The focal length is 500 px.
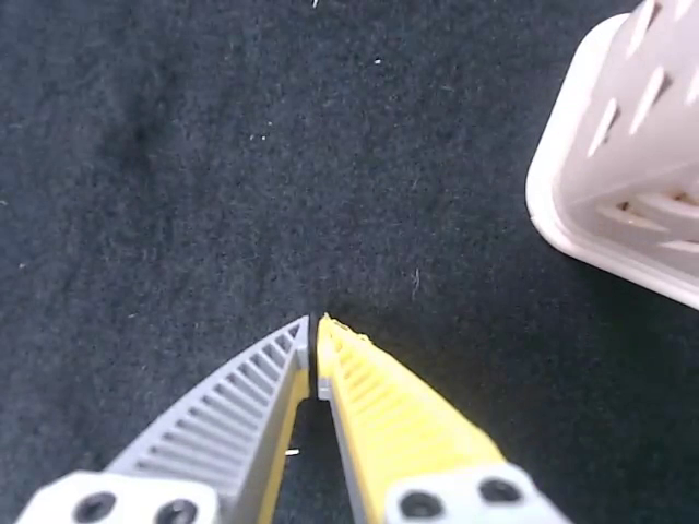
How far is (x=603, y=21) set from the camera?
0.15 meters

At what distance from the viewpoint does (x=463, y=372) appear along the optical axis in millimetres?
137

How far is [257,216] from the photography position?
0.452ft

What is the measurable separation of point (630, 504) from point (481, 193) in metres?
0.10

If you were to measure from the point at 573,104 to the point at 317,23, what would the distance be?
0.08m

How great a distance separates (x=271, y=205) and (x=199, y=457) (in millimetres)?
72

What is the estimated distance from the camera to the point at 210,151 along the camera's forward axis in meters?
0.14

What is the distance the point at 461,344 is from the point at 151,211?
0.09 m

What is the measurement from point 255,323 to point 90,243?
0.163ft

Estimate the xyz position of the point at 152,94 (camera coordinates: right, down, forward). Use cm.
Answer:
(-5.2, -4.5, 14.0)

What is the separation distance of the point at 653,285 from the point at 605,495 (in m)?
0.06

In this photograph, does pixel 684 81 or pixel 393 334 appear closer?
pixel 684 81

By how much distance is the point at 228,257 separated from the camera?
13.7cm

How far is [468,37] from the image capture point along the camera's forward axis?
0.477 ft

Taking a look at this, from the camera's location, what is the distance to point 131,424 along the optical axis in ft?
0.43

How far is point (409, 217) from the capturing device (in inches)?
5.51

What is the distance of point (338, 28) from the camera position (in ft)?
0.47

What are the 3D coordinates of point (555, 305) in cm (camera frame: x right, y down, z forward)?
(6.1, 1.4, 13.9)

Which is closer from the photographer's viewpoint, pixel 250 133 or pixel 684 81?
pixel 684 81

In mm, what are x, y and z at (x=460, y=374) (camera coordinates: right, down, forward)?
(34, 33, 137)
